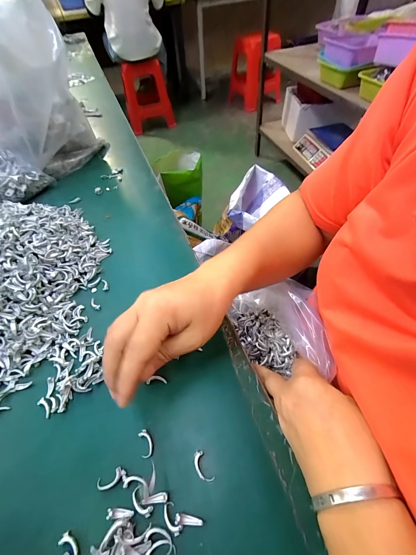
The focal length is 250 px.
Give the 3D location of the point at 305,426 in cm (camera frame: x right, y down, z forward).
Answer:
(7.4, 11.3, 19.1)

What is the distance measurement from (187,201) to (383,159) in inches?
23.01

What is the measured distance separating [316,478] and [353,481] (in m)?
0.024

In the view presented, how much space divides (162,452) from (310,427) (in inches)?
4.94

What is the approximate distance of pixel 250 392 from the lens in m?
0.242

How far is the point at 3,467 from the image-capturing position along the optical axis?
22.0cm

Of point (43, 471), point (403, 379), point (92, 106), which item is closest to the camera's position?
point (403, 379)

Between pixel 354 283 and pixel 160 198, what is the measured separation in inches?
13.64

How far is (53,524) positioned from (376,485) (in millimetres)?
234

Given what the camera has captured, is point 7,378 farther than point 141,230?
No

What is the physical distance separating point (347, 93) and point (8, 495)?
1.331 m

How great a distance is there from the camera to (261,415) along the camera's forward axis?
0.229 m

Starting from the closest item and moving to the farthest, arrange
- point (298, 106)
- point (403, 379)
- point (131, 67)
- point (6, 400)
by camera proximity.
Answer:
point (403, 379)
point (6, 400)
point (298, 106)
point (131, 67)

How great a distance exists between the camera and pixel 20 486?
0.211 metres

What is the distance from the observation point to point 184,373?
25.9 cm

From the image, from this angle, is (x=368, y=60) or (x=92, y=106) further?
(x=368, y=60)

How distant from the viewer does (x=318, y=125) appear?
51.94 inches

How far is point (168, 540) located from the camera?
183 mm

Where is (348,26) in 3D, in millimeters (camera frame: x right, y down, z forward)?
(603, -1078, 1087)

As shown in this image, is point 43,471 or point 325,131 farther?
point 325,131

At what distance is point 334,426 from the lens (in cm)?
18.1

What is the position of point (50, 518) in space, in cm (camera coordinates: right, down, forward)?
(-12.3, 18.8, 19.7)

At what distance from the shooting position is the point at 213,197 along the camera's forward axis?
1.745 metres
